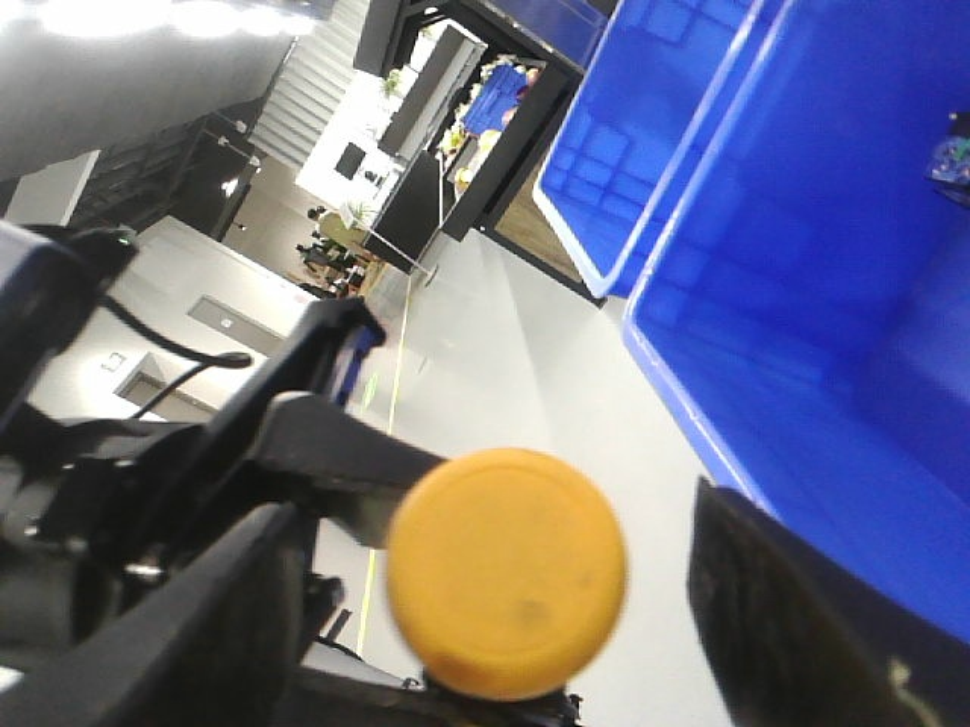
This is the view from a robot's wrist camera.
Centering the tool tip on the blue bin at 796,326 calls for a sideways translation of 20 cm right.
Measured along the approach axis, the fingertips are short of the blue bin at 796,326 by 34 cm.
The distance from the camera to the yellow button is 12 cm.
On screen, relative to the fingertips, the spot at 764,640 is lower.
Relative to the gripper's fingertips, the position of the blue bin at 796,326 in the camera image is higher.
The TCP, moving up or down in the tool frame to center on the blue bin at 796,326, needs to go 8 cm down.
